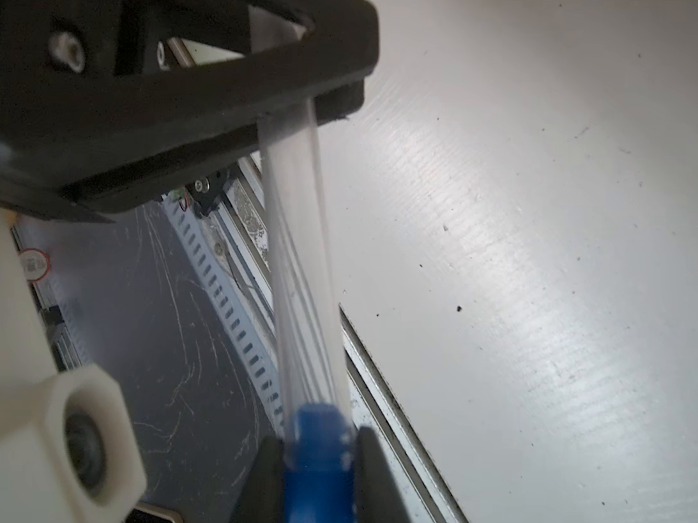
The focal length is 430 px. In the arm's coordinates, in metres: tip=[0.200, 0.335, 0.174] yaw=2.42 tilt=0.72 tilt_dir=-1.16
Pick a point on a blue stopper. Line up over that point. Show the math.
Blue stopper: pixel (318, 490)
Where the gripper would land: (510, 272)
Gap right in the picture ≈ 0.010 m (measured parallel to the ground, though from here the point appears left of the landing spot)
Gap up in the picture ≈ 0.005 m (measured parallel to the ground, though from here the point appears below the landing spot)
Picture right, in the arm's axes = (cos(yaw), sin(yaw)) = (cos(2.42), sin(2.42)) = (-0.751, 0.661)
Picture up, in the arm's axes = (-sin(yaw), cos(yaw)) = (-0.661, -0.751)
Move = gap right × picture right + gap up × picture up = 0.010 × (-0.751, 0.661) + 0.005 × (-0.661, -0.751) = (-0.011, 0.003) m
New position = tip + move = (0.200, 0.335) + (-0.011, 0.003) = (0.189, 0.338) m
Length of the move = √((-0.011)² + 0.003²) = 0.011 m
Lined up already (within 0.02 m)? 0.011 < 0.02, so yes
